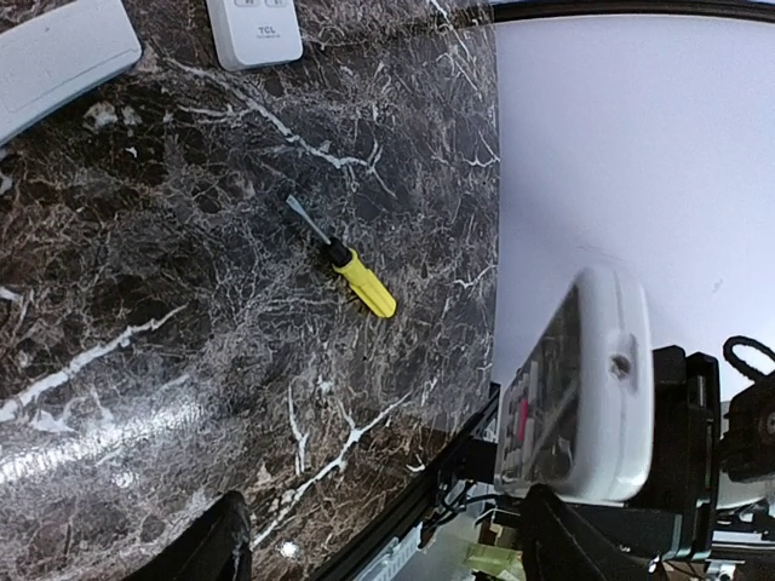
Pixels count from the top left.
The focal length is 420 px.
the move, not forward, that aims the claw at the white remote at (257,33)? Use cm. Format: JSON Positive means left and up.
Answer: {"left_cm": 6.7, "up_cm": 13.7}
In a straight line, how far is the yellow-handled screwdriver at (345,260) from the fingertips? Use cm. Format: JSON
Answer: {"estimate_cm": 20.0}
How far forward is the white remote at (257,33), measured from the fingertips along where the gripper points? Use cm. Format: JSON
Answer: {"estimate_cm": 16.2}
